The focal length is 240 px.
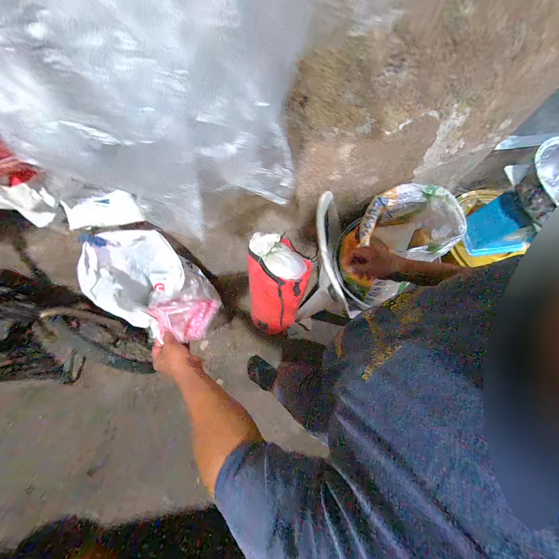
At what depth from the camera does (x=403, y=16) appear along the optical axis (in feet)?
1.27

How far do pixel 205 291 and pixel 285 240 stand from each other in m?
0.45

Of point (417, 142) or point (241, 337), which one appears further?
point (241, 337)

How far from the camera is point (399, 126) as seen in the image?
62.7 cm

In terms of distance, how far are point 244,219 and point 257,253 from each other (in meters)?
0.14

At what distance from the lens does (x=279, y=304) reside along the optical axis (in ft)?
3.63

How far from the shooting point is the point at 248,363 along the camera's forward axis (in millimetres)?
1270

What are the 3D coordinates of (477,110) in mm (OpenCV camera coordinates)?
(518, -441, 624)

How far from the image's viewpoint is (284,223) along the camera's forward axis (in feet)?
3.14

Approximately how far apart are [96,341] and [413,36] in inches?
52.31

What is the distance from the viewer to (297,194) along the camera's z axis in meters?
0.81

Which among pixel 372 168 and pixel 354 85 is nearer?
pixel 354 85

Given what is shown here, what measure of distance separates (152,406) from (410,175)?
136.7 centimetres

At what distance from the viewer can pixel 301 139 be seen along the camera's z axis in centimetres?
61.2

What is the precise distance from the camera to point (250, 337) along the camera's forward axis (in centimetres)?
144.6

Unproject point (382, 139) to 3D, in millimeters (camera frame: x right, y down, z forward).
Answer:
(283, -385, 659)

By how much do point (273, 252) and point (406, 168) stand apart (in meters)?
0.53

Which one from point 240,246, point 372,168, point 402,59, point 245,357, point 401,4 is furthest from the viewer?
point 245,357

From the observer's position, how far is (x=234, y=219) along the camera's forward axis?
892 millimetres

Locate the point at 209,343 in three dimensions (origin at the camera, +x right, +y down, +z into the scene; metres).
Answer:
(-0.397, 0.360, 1.349)

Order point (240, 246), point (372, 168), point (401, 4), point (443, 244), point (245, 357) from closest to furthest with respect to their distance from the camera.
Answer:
point (401, 4)
point (443, 244)
point (372, 168)
point (240, 246)
point (245, 357)

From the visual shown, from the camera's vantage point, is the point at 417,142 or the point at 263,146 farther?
the point at 417,142

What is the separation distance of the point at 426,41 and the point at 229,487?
2.614 feet
